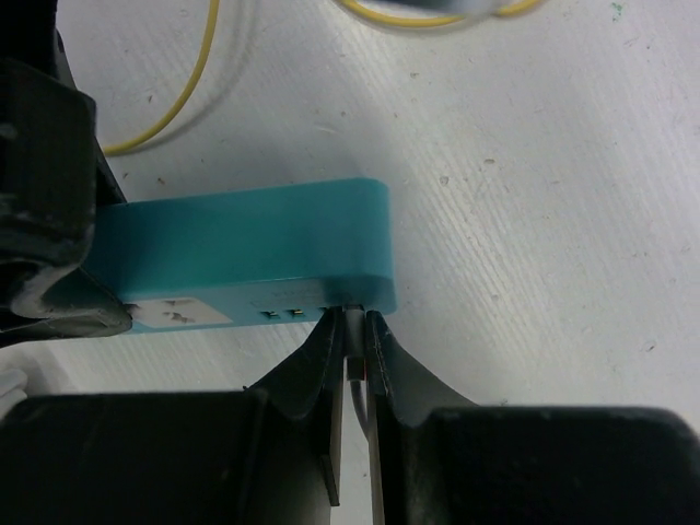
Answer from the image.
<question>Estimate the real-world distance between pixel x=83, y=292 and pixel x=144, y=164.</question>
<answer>9.6 centimeters</answer>
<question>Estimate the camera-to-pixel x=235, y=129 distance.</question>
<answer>17.3 centimeters</answer>
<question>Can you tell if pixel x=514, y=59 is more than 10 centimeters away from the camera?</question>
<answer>yes</answer>
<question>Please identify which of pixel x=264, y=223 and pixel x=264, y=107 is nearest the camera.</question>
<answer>pixel x=264, y=223</answer>
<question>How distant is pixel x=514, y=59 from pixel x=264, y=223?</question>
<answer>11.4 centimeters</answer>
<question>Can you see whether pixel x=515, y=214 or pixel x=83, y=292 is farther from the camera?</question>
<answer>pixel x=515, y=214</answer>
